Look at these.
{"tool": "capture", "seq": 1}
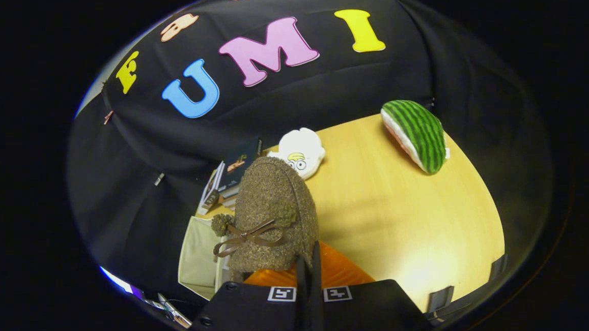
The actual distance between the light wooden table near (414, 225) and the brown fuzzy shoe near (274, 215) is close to 34 cm.
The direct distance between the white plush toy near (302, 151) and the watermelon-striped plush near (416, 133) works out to 33 cm.
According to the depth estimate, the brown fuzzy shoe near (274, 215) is 13 cm from the camera.
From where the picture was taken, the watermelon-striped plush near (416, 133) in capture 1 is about 33 cm away.
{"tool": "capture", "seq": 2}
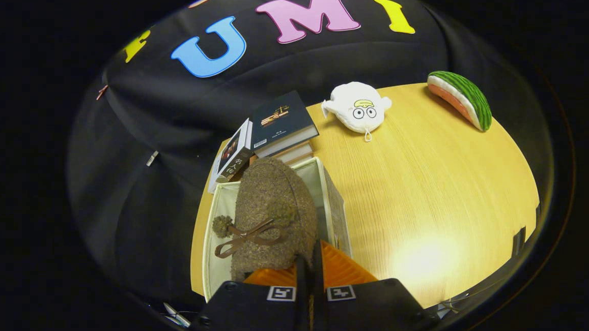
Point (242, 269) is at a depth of 10 cm.
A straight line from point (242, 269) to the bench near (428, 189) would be 37 cm long.
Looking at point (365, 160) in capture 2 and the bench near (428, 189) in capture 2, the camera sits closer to the bench near (428, 189) in capture 2.
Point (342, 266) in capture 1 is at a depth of 9 cm.
